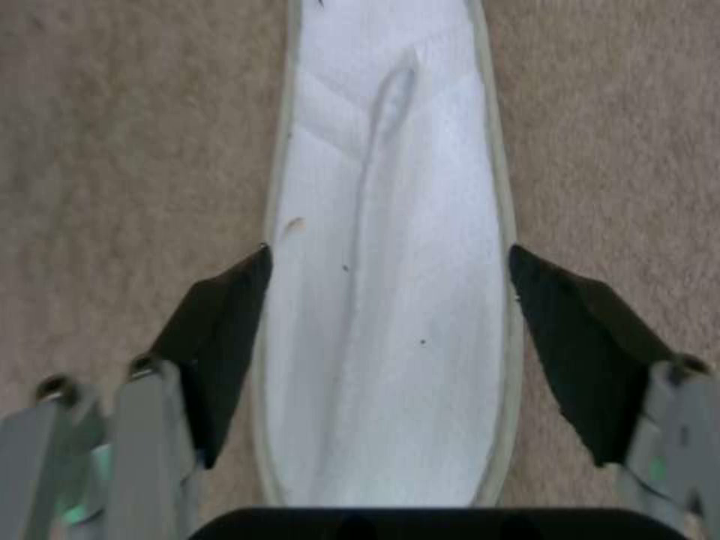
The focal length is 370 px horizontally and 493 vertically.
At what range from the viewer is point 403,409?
0.505 feet

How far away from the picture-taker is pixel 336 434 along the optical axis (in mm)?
153

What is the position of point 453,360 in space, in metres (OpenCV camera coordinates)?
(0.039, 0.029, 0.154)

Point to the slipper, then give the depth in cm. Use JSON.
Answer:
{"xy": [390, 247], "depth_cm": 15.7}

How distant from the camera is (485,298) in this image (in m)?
0.15

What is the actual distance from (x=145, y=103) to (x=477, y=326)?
0.18m

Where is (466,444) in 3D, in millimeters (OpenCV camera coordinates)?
(44, 55, 151)

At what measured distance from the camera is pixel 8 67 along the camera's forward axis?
0.624 feet

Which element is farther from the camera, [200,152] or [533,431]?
[200,152]

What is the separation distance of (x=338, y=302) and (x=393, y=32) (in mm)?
96

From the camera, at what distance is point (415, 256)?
157 mm

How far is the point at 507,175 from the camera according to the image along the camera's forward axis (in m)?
0.16

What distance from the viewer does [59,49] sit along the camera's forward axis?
7.38 inches

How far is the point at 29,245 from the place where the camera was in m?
0.18

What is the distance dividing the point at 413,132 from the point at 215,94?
0.320 feet

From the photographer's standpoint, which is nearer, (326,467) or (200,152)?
(326,467)

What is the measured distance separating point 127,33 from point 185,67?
3.7 centimetres
